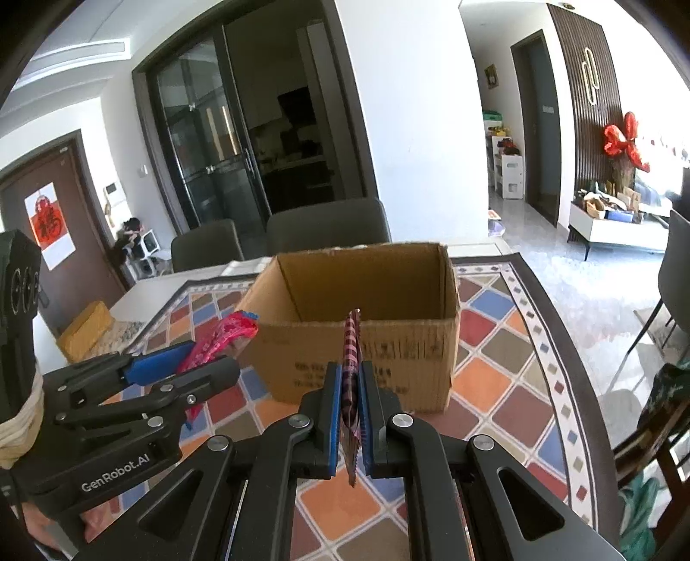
Does point (189, 370) lie farther from the camera than point (273, 452)?
Answer:
yes
Of the two, point (531, 212) and point (575, 300), which one is farther back?
Answer:
Point (531, 212) is more distant.
Camera distance of point (515, 150)?
Answer:
That's 2.53 m.
Depth reading at point (494, 152)?
Answer:
Around 2.76 m.
